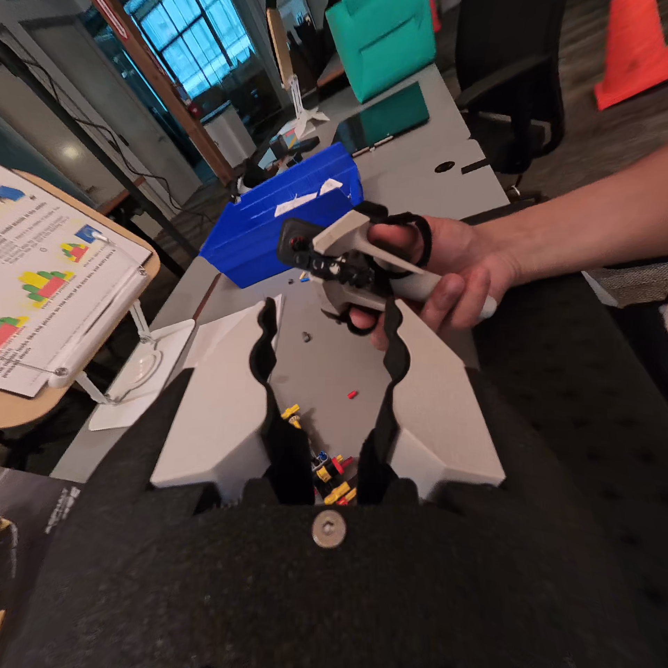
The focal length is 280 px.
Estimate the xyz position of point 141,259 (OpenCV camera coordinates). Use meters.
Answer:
(-0.336, -0.130, 0.488)

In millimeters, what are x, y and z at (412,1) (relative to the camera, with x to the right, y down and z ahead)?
(244, -1041, 877)

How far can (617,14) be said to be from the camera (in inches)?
51.48

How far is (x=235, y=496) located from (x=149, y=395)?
0.509 metres

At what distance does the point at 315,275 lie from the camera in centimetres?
13.1

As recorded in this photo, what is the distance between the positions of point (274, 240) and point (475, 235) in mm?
340

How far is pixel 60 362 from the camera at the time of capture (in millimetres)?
362

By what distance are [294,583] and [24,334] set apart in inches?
19.54

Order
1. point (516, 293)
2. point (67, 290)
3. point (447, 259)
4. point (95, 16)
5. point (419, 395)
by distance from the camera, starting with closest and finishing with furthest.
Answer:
1. point (419, 395)
2. point (447, 259)
3. point (516, 293)
4. point (67, 290)
5. point (95, 16)

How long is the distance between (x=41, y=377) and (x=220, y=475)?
444 millimetres

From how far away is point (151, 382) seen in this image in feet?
1.643

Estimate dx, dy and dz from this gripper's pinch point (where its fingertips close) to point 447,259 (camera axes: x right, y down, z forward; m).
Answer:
(0.091, -0.046, 0.072)

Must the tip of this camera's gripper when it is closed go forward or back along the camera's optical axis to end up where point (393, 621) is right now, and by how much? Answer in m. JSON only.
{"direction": "back", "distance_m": 0.113}

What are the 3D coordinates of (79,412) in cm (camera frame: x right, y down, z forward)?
(-167.6, 51.4, 184.4)

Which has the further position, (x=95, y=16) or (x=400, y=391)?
(x=95, y=16)

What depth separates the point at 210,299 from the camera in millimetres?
612

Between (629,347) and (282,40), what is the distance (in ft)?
5.549

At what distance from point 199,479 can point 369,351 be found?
0.281 metres

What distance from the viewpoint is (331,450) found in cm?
27.9

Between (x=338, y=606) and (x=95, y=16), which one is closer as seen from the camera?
(x=338, y=606)

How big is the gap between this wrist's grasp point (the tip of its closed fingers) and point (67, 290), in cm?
45.8

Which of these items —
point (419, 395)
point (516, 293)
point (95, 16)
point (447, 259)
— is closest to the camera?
point (419, 395)

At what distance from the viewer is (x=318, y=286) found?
0.447 feet

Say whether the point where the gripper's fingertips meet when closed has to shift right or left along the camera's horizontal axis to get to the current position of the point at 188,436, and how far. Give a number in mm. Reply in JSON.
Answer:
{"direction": "left", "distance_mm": 36}

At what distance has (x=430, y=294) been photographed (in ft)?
0.697

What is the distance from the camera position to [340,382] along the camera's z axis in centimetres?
32.4

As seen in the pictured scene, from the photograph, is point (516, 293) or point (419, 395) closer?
point (419, 395)
